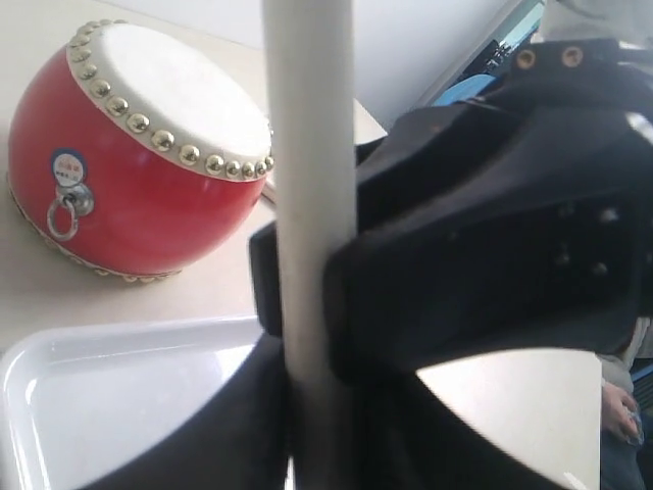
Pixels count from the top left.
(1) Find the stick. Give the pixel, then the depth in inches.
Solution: [311, 153], 2.9 in
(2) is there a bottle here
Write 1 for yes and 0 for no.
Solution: 0
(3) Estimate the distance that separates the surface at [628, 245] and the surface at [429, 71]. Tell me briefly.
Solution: About 49.9 in.
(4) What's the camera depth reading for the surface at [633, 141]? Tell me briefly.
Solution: It's 4.0 in away.
